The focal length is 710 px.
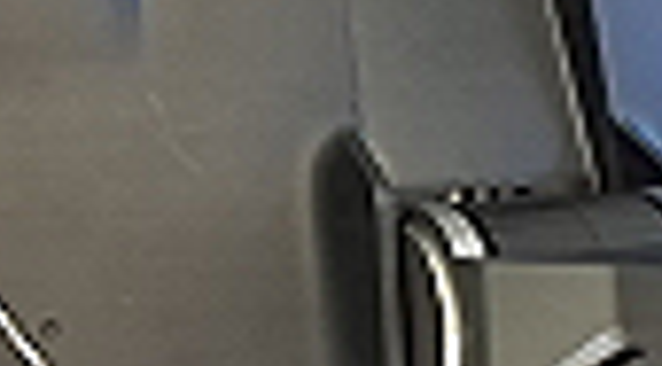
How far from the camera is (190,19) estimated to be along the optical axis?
1.419 ft

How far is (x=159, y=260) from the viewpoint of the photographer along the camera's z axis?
1.326 ft

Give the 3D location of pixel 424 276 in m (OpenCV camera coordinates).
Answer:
(0.049, 0.049, 0.366)

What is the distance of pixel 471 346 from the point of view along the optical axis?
348 millimetres

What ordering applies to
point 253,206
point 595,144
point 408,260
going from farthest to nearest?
point 595,144, point 253,206, point 408,260

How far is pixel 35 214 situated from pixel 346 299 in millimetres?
178

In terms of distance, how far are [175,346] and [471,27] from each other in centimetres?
30.5

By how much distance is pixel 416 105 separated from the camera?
49.1 centimetres

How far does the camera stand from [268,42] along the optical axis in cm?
44.1

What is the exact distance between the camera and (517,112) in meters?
0.51

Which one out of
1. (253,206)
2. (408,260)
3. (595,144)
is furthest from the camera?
(595,144)

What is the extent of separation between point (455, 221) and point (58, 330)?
0.22 meters

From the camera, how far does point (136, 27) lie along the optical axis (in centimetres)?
42.3

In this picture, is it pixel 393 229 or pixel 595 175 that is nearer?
pixel 393 229

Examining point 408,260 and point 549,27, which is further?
point 549,27

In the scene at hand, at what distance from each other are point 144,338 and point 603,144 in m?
0.34

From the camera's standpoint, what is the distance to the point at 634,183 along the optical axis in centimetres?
48.3

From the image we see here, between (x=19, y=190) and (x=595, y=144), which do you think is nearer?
(x=19, y=190)

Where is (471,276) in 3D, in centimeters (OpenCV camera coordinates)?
(7.0, 4.7, 34.7)

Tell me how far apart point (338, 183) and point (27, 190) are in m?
0.17

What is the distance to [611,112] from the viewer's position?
0.50 m

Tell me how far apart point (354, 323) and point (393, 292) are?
0.04 metres

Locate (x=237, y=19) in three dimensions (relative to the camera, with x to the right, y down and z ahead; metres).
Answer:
(-0.056, -0.100, 0.439)
